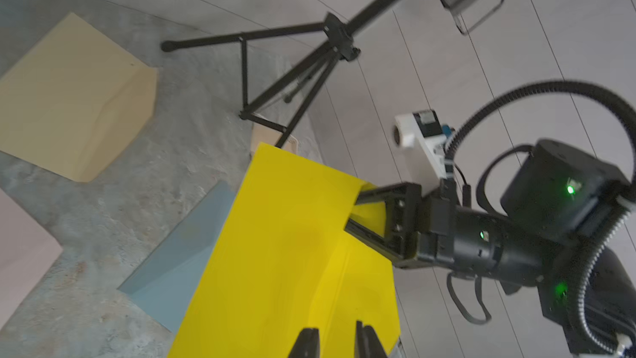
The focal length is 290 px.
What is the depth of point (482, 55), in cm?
62.5
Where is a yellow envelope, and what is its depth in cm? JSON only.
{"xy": [65, 111], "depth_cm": 36.8}
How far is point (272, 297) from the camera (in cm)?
25.4
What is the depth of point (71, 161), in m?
0.356
